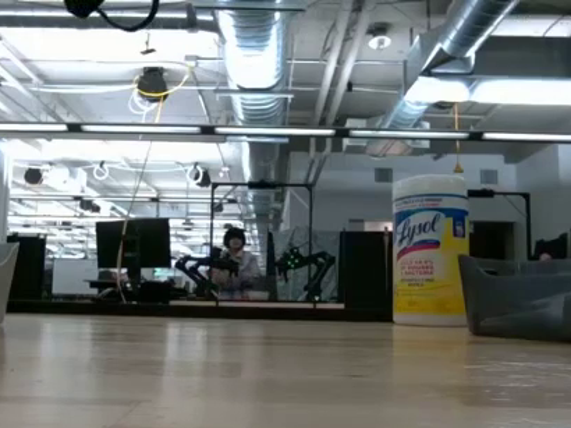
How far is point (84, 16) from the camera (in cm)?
38.2
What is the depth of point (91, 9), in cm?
38.6
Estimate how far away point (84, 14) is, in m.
0.38
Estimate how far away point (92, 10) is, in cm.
38.8
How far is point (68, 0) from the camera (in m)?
0.37
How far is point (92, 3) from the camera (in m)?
0.39
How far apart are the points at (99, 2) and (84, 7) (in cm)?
1.5
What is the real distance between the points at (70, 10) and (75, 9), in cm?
0.9
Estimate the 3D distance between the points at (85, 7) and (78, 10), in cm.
1.2
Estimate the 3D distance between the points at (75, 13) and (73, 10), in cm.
0.3
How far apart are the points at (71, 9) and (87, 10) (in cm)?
1.2
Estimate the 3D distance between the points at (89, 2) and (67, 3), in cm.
2.1
